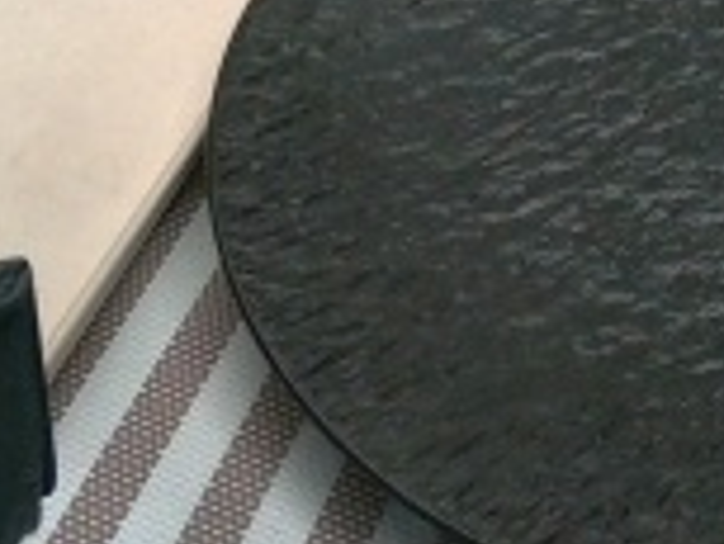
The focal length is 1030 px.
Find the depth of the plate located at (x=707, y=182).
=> 218 millimeters
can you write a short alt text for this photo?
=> a round, textured slab seen from above, next to a striped woven surface and a plain pale area.
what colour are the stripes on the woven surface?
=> they alternate between a pale bluish white and a speckled brown.
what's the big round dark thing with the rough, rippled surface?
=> it looks like a slate-style plate or board, though it could be a round tabletop.
